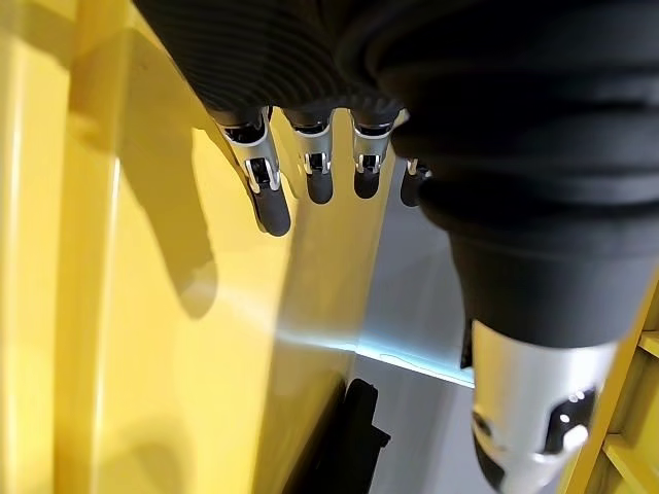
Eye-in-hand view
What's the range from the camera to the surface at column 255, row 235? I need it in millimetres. 180 millimetres.
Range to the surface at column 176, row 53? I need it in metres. 0.073 metres.
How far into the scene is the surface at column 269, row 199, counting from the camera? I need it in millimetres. 160 millimetres.
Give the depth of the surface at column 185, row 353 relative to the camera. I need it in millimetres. 147 millimetres.
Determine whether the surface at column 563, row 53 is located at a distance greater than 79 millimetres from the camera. No.
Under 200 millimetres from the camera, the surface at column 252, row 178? Yes.
